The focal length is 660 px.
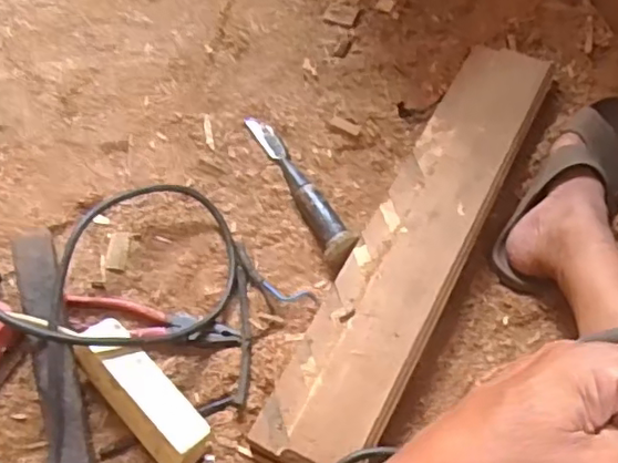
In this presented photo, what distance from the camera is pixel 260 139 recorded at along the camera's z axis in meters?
0.86

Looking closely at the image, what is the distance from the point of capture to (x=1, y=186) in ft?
2.68

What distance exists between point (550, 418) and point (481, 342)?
1.736ft

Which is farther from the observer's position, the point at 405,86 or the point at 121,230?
the point at 405,86

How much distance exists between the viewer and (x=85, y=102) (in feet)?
2.90

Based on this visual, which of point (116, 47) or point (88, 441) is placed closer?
point (88, 441)

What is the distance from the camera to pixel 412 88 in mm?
945

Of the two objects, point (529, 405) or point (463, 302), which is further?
point (463, 302)

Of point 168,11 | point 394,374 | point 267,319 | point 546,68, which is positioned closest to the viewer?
point 394,374

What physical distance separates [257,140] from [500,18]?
0.42 metres

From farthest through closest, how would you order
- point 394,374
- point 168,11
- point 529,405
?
point 168,11
point 394,374
point 529,405

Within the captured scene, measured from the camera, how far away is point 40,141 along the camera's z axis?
0.84 metres

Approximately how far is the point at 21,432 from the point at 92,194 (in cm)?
29.3

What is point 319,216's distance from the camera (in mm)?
775

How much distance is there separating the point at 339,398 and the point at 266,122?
38.9 centimetres

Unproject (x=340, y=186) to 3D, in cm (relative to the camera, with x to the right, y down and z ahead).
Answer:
(4.0, -5.8, 84.7)

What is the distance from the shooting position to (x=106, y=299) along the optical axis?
2.411 ft

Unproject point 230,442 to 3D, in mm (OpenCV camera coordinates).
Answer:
(-78, 212, 663)

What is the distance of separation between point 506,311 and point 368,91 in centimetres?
36.5

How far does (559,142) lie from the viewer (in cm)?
81.3

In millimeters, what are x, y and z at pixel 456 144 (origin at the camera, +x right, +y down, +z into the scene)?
(183, -107, 816)

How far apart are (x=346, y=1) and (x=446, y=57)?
180 millimetres

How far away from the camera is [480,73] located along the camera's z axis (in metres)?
0.89
